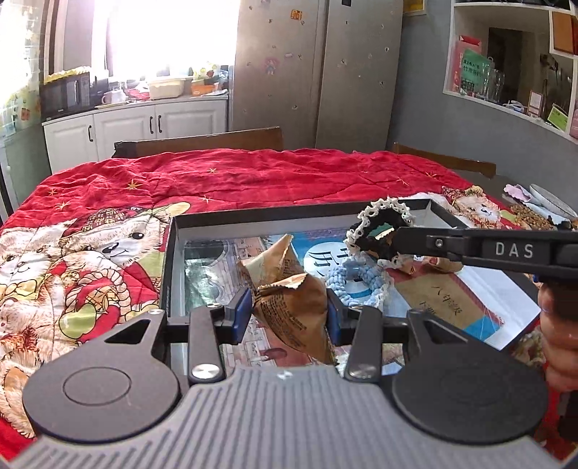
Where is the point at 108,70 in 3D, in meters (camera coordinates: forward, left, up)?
(1.493, 1.394, 1.250)

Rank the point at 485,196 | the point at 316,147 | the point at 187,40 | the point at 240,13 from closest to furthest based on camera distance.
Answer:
the point at 485,196, the point at 240,13, the point at 316,147, the point at 187,40

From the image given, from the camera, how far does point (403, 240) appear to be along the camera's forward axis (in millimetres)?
167

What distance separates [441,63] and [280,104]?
88.9 centimetres

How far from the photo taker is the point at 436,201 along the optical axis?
0.402 m

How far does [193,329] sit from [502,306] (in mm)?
280

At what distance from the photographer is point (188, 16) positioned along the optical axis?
57.17 inches

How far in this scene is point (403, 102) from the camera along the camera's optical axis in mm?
1346

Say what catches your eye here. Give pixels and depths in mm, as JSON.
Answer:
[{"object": "brown paper packet", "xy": [293, 310], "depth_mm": 121}, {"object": "scrunchie", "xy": [379, 231], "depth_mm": 203}, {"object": "shallow black tray", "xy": [253, 218], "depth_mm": 262}, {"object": "red quilt", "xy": [231, 180], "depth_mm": 400}]

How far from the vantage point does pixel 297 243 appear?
10.56 inches

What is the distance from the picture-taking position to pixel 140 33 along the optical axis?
1428 mm

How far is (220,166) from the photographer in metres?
0.436

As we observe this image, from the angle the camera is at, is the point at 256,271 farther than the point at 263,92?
No

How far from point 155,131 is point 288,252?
163.6 cm

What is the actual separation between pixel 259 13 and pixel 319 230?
123.7 centimetres

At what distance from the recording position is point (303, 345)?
0.395ft

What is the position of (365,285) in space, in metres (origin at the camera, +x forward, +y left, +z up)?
(0.223, -0.069, -0.049)

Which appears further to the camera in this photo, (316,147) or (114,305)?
(316,147)
